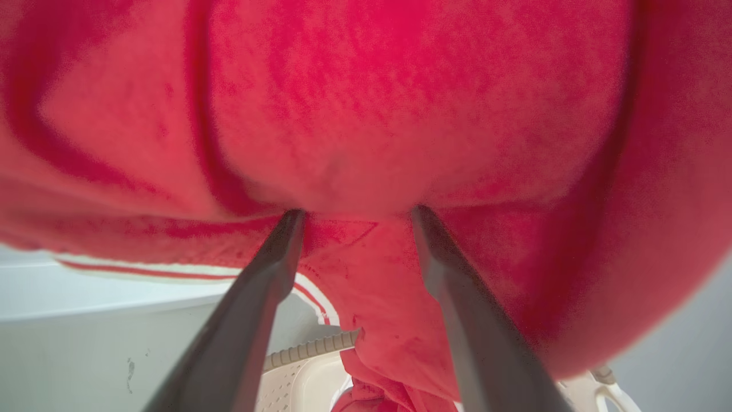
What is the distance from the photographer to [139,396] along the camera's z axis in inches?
12.61

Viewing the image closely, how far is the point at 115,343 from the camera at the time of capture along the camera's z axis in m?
0.33

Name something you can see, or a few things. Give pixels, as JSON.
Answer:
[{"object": "clothes", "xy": [366, 114]}]

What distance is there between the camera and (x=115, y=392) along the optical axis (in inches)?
12.70
